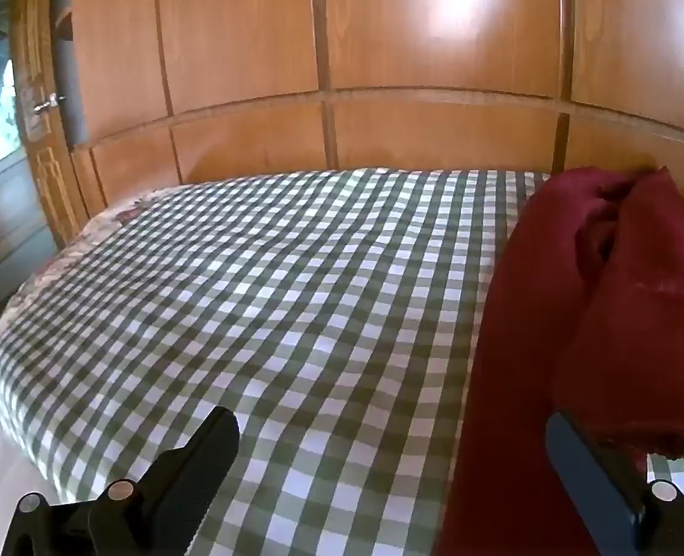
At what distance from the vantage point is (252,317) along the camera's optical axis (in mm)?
308

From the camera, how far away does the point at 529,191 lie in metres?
0.441

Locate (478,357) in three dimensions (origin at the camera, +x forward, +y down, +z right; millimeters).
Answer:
(241, 54, 93)

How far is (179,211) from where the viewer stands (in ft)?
1.723

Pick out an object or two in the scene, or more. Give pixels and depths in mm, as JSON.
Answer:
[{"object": "wooden panelled wardrobe wall", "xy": [424, 22], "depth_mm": 423}, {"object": "green-and-white checked bed", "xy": [283, 291], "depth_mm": 335}]

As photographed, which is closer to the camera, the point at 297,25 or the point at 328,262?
the point at 328,262

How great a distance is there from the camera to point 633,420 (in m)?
0.135

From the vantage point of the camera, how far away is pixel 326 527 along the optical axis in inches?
6.16

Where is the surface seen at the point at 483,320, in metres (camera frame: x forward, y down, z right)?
(0.270, 0.031, 0.107)

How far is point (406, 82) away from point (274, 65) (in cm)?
20.9

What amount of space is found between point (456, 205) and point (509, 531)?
14.62 inches

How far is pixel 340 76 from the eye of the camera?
1.675ft

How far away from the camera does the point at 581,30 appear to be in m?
0.352

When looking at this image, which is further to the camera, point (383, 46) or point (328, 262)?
point (383, 46)

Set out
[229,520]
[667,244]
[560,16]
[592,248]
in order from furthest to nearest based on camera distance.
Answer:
1. [560,16]
2. [592,248]
3. [667,244]
4. [229,520]

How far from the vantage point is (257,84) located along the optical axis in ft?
1.801

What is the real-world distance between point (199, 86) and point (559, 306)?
0.643 m

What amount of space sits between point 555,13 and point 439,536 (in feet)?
1.895
